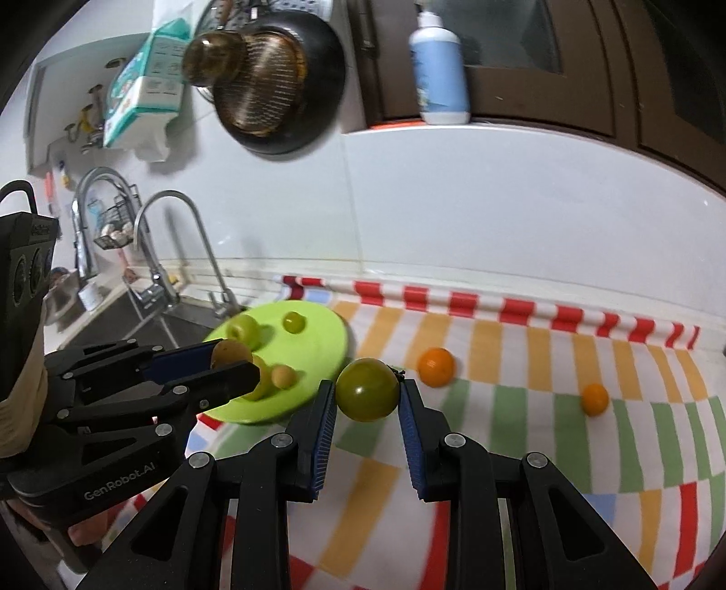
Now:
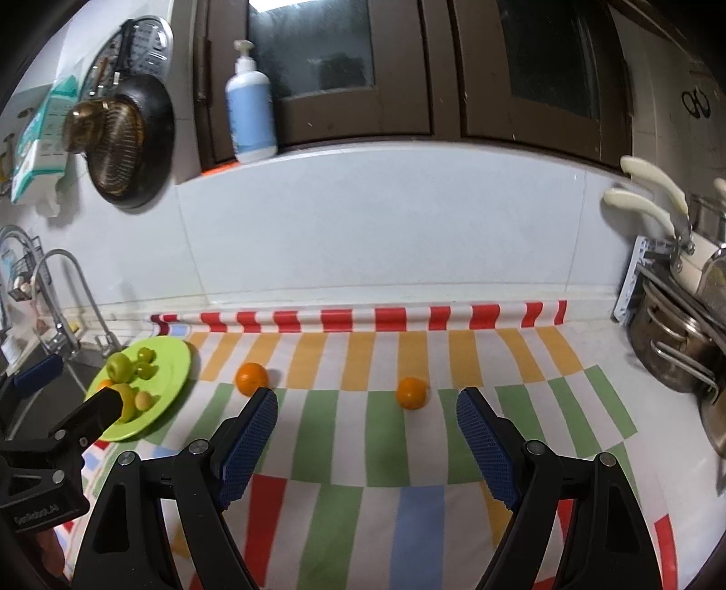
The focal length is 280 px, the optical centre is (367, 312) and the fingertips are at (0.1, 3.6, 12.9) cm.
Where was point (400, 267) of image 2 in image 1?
[583, 266]
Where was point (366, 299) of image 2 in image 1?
[545, 294]
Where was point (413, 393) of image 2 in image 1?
[602, 400]
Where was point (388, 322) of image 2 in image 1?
[562, 322]
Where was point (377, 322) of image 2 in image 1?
[554, 320]
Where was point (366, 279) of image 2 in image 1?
[550, 272]
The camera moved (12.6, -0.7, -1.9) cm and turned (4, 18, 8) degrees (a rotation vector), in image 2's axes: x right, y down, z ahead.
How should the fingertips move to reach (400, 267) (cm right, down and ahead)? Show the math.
In image 1: (583, 266)
Lens distortion: too large to triangulate
Estimated depth ≈ 37.2 cm
Right of the camera ≈ 4.5 cm
Down from the camera ≈ -6.1 cm
From the fingertips = (right, down, depth) − fingertips = (4.5, -6.1, 37.2) − (0.1, 3.6, 12.9) = (4.4, -9.7, 24.3) cm
Between the fingers? no
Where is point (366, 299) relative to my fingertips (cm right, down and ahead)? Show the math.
In image 1: (545, 294)
Lens distortion: too large to triangulate
Estimated depth ≈ 39.1 cm
Right of the camera = (x − centre x) × depth / focal length = (366 − 367) × 39.1 / 280 = -0.1 cm
Down from the camera = (y − centre y) × depth / focal length = (299 − 312) × 39.1 / 280 = -1.8 cm
From the fingertips = (right, down, depth) − fingertips = (-0.1, -1.8, 39.1) − (0.1, 3.6, 12.9) = (-0.2, -5.4, 26.2) cm
Between the fingers? no
